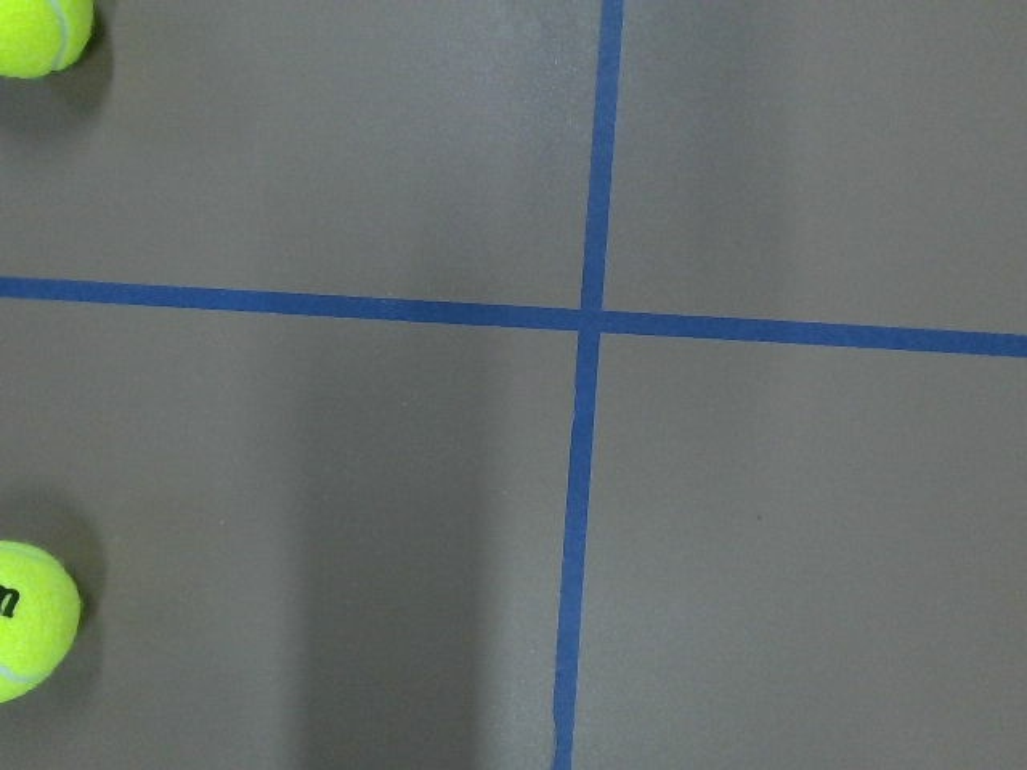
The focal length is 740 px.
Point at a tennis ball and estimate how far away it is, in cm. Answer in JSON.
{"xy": [40, 605], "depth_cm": 31.1}
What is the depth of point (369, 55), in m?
0.349
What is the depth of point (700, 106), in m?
0.340
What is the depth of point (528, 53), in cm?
34.5
